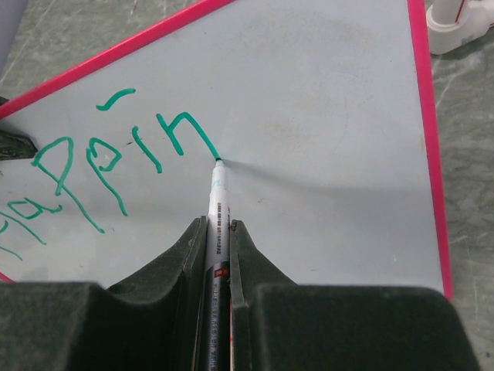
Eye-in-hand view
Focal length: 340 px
### For the next grasp on the whiteboard located at (x=272, y=84), shift left or shift right?
Right

### How far are the gripper fingertips from the white marker located at (x=213, y=357)?
7.0 centimetres

### What's the approach distance from the fingertips to the whiteboard located at (x=272, y=84)?
5.4 centimetres

